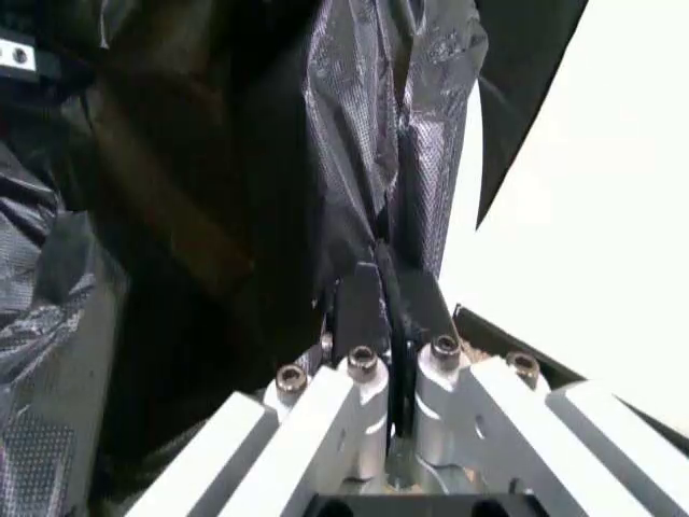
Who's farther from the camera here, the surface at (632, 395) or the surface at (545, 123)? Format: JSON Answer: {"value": "surface at (632, 395)"}
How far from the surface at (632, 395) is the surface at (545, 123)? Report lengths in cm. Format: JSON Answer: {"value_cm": 36}
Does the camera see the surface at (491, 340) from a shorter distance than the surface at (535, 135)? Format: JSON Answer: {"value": false}
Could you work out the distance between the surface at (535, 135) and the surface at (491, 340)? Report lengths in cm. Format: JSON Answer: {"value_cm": 28}
